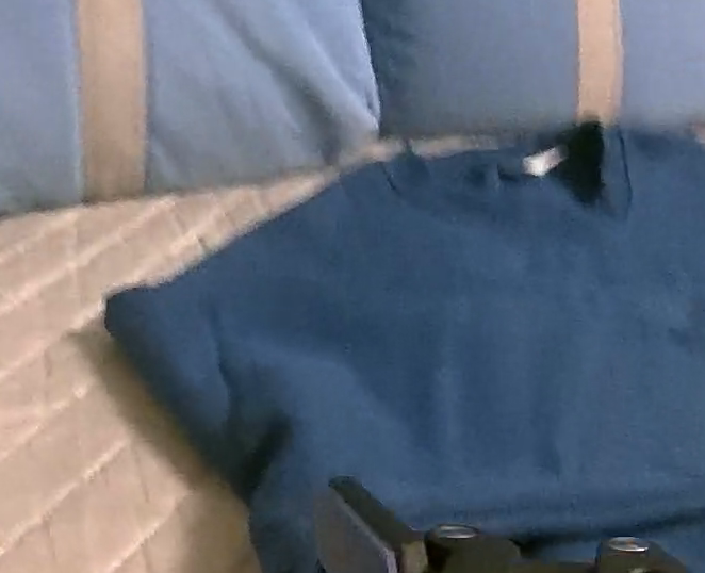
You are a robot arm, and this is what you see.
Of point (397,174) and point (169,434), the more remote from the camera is point (397,174).
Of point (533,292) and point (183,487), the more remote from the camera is point (533,292).
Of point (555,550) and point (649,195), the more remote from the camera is point (649,195).
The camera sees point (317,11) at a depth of 47 cm.
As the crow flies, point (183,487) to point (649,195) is 35 cm.
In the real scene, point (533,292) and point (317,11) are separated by 22 cm, point to point.
